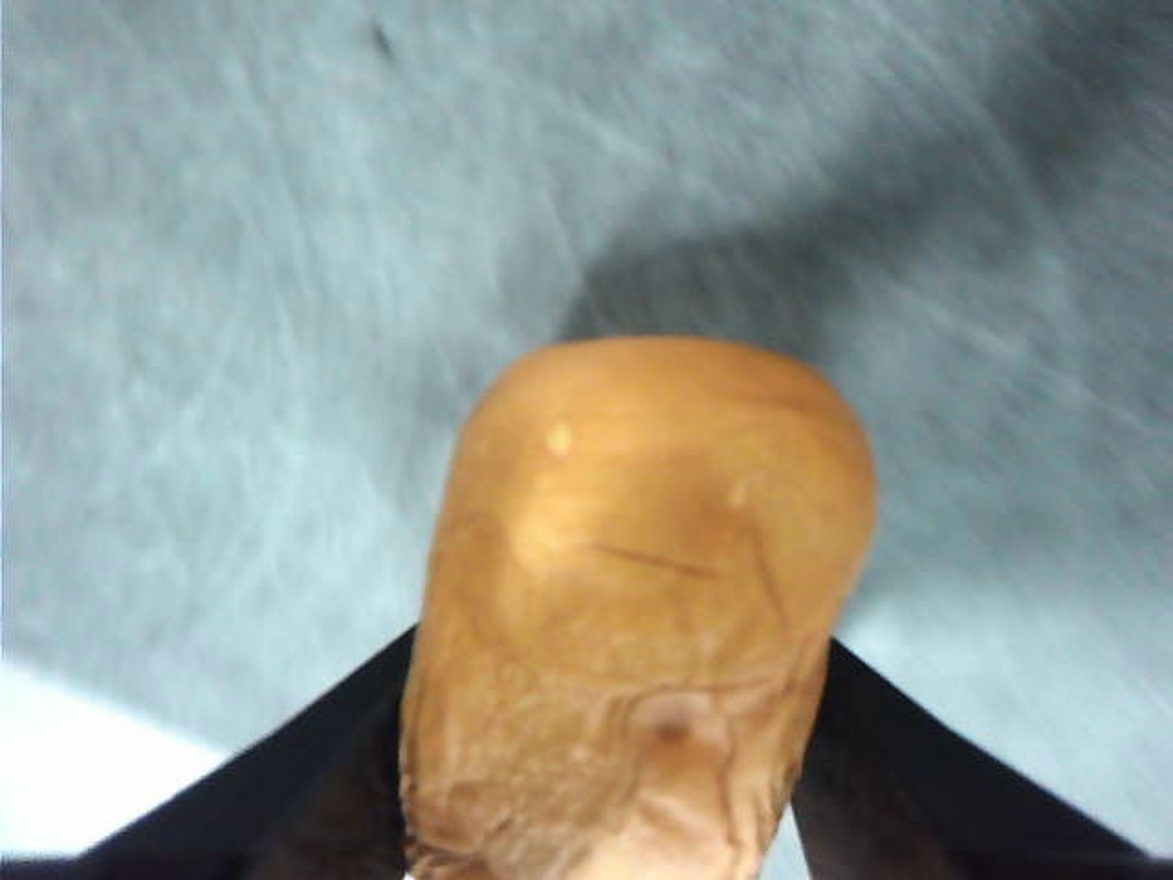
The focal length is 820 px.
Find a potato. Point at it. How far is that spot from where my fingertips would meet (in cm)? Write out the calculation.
Where the fingertips would meet: pixel (607, 636), depth ≈ 12.3 cm
Potato: pixel (651, 552), depth ≈ 7.7 cm
Ahead = object depth - fingertip depth = 7.7 - 12.3 = -4.6 cm
Right of the fingertips ≈ 0.4 cm
Down from the fingertips ≈ -1.9 cm
Total distance = sqrt(ahead^2 + right^2 + down^2) = sqrt((-4.6)^2 + 0.4^2 + (-1.9)^2) = 5.0 cm
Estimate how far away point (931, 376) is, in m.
0.109
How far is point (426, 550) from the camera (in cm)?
13.4
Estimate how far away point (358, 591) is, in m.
0.140
